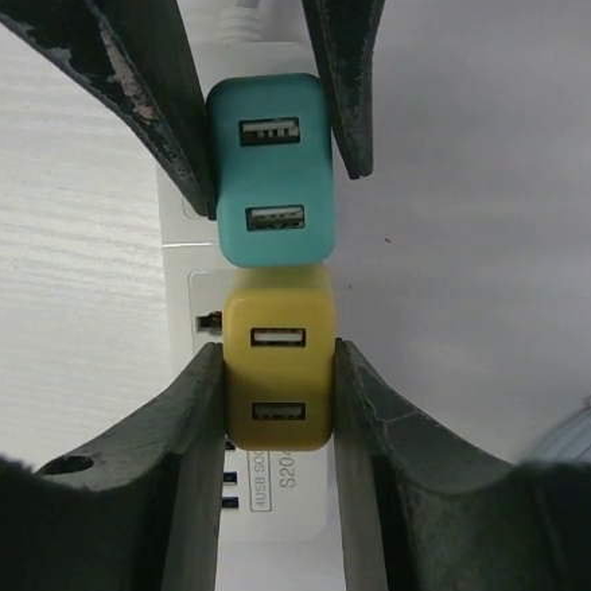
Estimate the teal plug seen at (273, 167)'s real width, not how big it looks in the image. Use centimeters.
2.3
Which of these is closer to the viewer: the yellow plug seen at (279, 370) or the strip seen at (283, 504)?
yellow plug
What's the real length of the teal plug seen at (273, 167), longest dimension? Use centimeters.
3.9
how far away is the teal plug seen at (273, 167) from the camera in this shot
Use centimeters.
12.0
